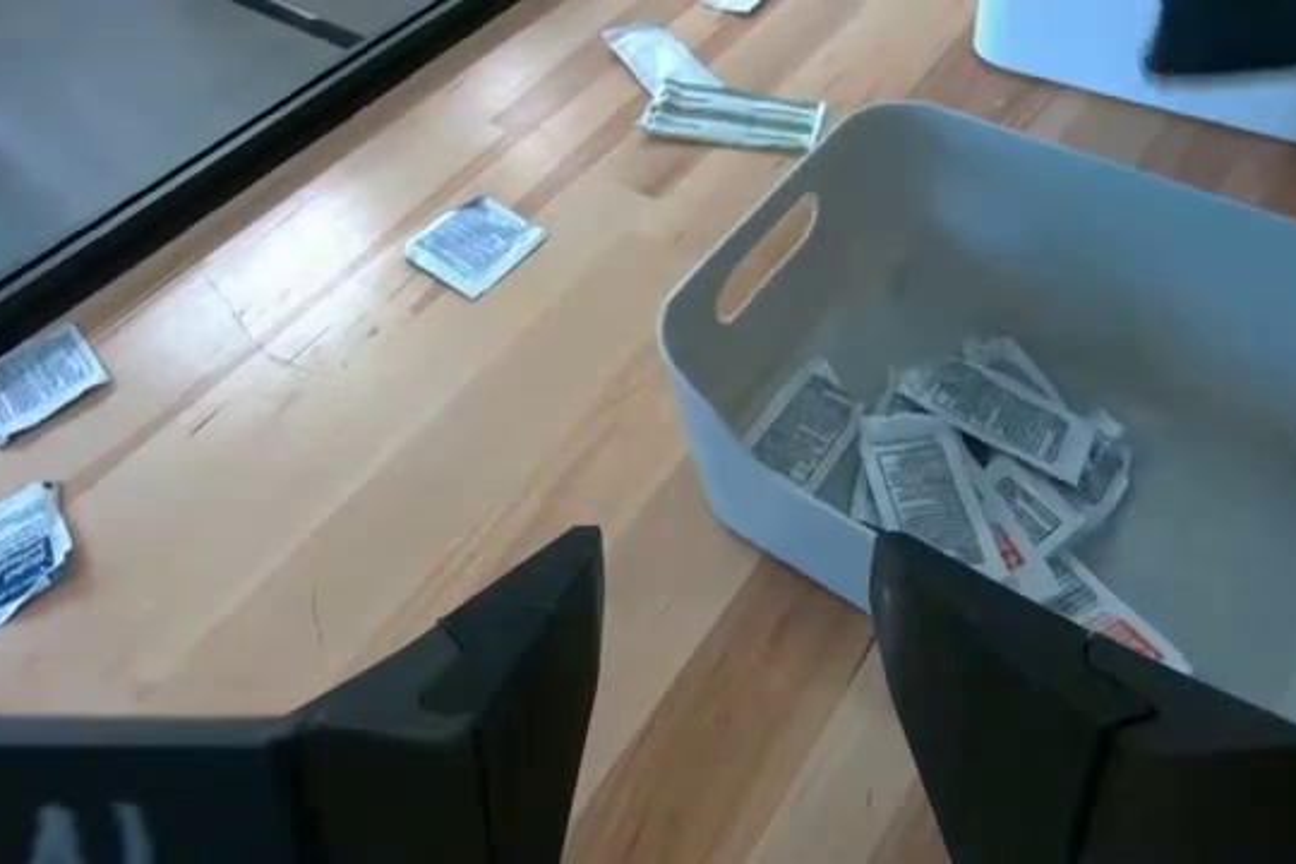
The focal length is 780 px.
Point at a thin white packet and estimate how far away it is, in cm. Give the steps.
Pixel: (800, 435)
Opposite edges: (773, 396), (846, 451)
Apparent size = sqrt((846 - 773)**2 + (451 - 396)**2) = 91 px
Physical size ~ 3.3 cm
Distance = focal length * physical size / apparent size = 780 * 3.3 / 91 = 28.3 cm
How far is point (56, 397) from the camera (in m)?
0.313
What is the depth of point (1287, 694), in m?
0.215
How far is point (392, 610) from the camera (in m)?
0.254
